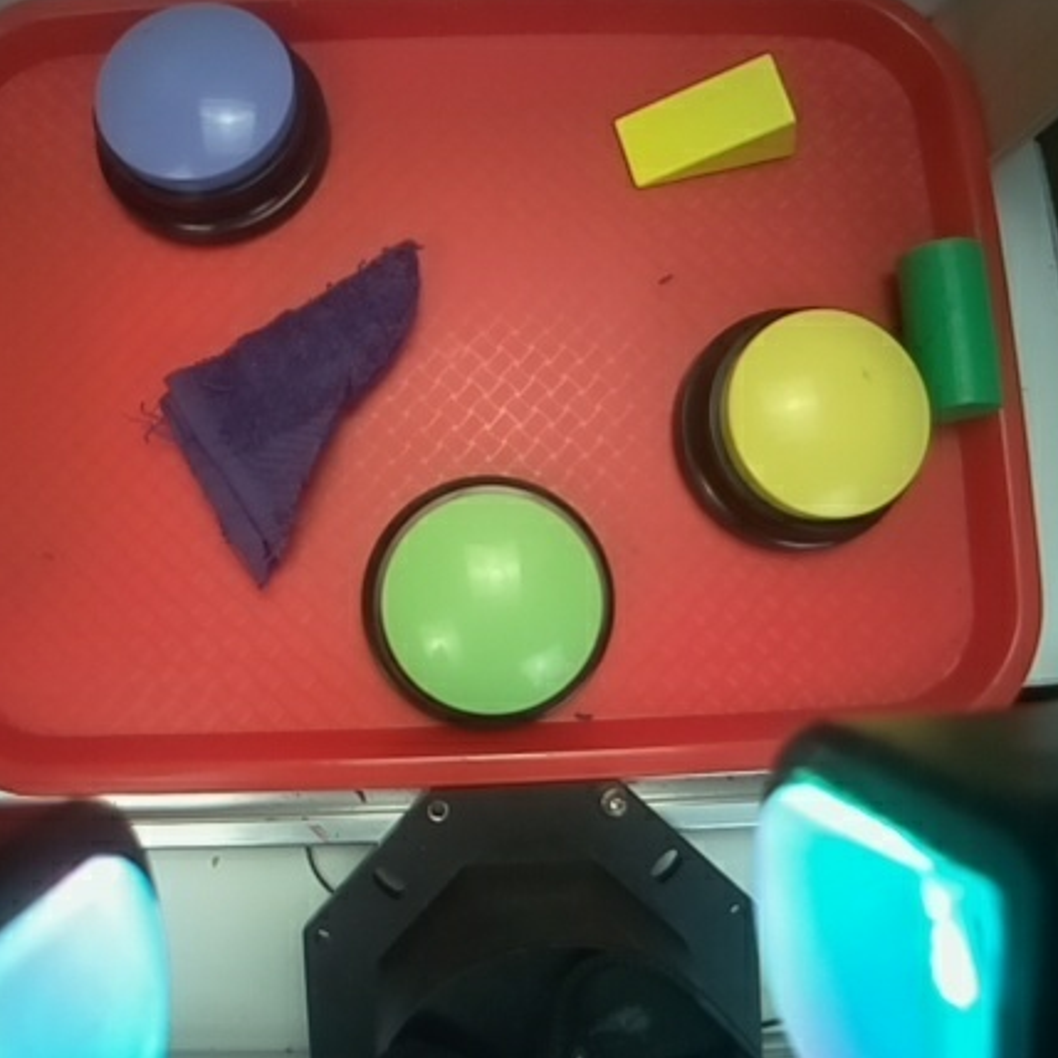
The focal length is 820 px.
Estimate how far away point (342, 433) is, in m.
0.319
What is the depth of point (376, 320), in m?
0.318
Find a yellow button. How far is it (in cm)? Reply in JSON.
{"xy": [824, 418], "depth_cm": 28.4}
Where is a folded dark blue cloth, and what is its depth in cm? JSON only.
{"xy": [278, 409], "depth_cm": 31.3}
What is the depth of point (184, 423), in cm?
31.3
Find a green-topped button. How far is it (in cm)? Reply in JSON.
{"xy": [490, 596], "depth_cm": 27.7}
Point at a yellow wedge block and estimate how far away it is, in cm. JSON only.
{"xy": [705, 127], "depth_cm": 31.8}
